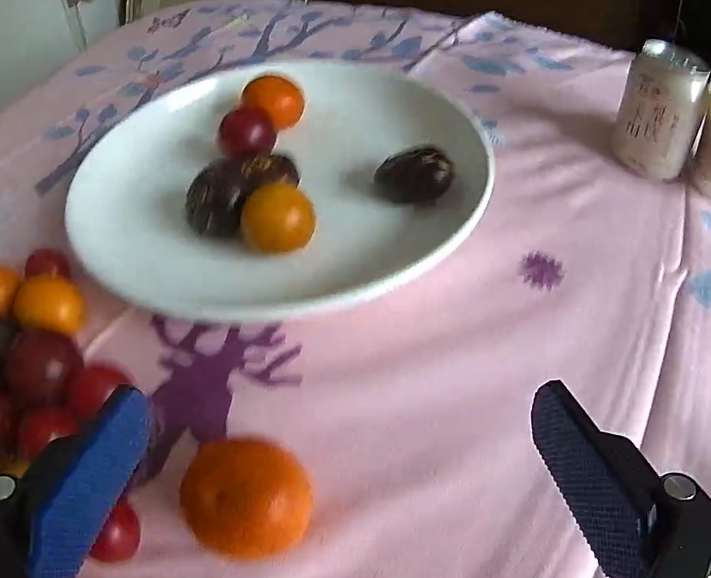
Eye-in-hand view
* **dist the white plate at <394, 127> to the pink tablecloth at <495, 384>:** 19 centimeters
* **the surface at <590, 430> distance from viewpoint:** 9 centimeters
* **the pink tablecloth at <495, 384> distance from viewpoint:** 20 centimeters
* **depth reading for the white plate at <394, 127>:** 31 centimeters
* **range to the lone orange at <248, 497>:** 14 centimeters
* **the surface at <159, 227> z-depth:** 26 centimeters
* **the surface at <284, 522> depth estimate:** 14 centimeters
